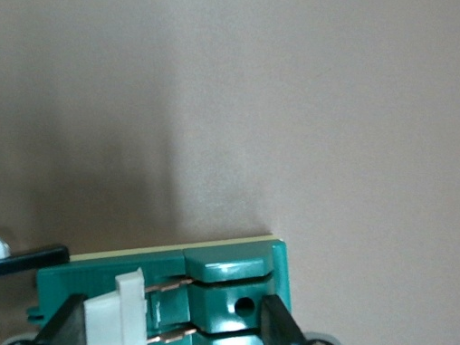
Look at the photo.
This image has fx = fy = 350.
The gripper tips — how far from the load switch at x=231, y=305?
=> The distance separating the load switch at x=231, y=305 from the fingertips is 3.0 cm.
